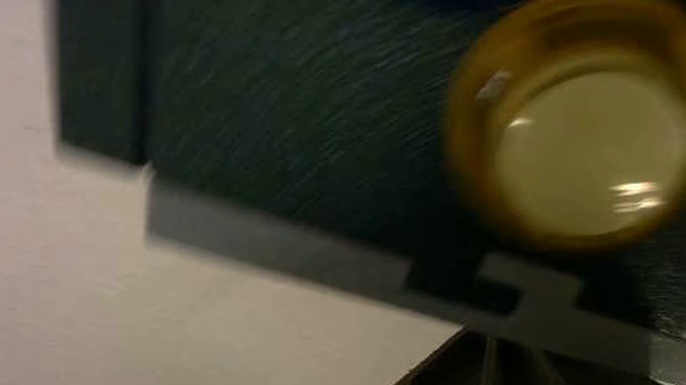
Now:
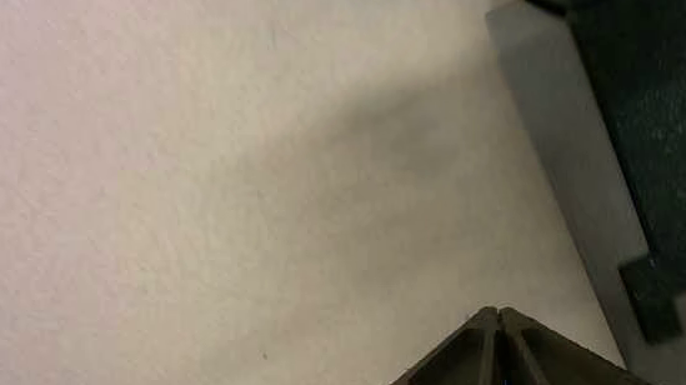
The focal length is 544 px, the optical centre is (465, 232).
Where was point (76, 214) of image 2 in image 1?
out of view
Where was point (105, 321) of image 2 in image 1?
out of view
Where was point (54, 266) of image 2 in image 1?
out of view
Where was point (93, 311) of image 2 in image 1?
out of view
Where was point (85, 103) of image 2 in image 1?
out of view
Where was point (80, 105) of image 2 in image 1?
out of view
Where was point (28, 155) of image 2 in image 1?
out of view
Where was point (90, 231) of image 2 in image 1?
out of view
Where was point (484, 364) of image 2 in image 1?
on the gripper
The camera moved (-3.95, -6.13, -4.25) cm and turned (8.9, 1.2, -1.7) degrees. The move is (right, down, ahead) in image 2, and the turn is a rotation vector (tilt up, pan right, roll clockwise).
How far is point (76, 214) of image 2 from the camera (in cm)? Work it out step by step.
Match in image 1: out of view, so can't triangulate
Depth ≈ 18.1 cm
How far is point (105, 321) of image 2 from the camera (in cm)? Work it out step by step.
Match in image 1: out of view, so can't triangulate
Depth ≈ 19.9 cm
